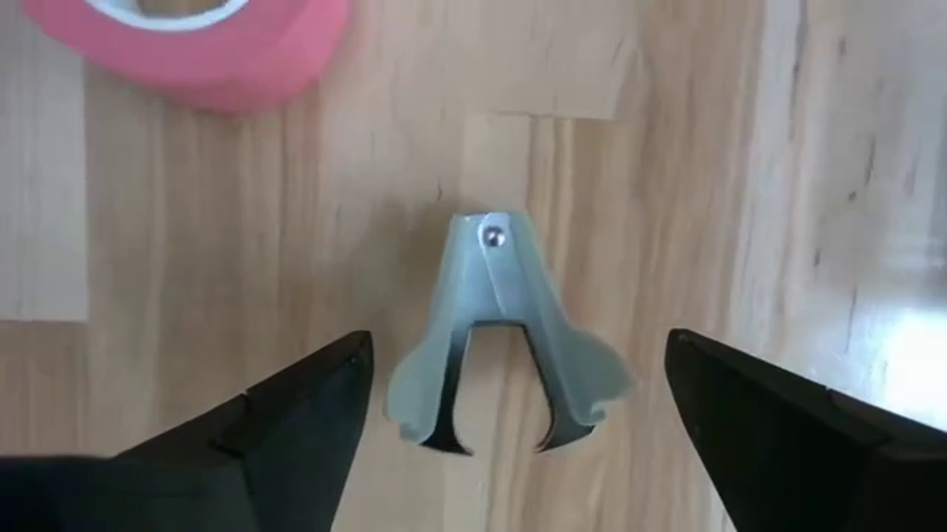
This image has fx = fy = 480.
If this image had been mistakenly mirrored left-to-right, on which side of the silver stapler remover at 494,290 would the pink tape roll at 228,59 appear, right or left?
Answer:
Right.
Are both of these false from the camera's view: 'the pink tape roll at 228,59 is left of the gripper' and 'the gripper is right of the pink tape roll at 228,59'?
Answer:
No.
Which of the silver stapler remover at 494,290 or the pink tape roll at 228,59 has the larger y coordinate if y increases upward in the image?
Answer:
The pink tape roll.
